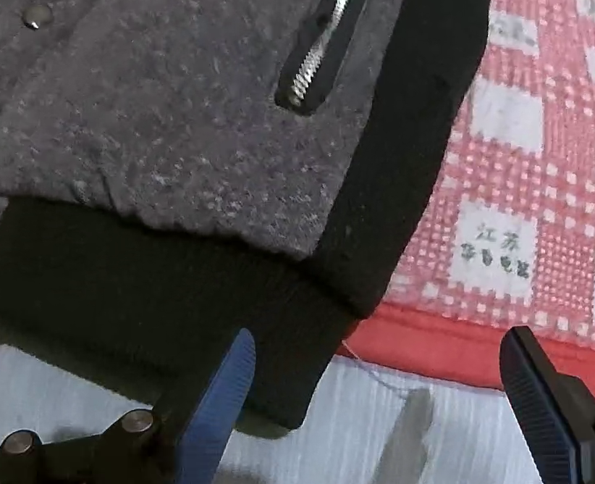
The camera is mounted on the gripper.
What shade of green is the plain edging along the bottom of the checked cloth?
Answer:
It isn't green; the edging is red.
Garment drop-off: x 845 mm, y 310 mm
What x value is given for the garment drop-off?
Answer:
The x value for the garment drop-off is 845 mm.
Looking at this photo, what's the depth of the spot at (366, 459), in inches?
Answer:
5.8 inches
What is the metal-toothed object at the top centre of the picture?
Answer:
It is a zipper.
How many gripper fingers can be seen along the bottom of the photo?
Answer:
Two gripper fingers can be seen.
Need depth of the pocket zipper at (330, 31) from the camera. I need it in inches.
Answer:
6.9 inches
